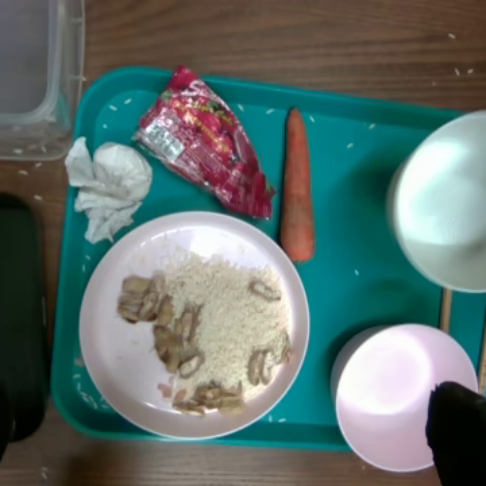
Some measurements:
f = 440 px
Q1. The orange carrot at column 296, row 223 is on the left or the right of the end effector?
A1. right

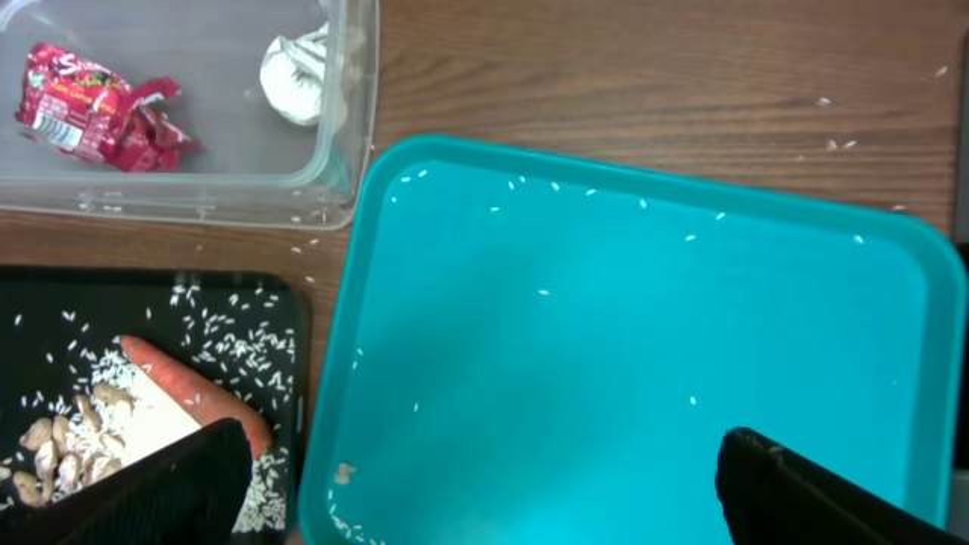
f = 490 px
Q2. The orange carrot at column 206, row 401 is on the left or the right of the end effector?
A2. left

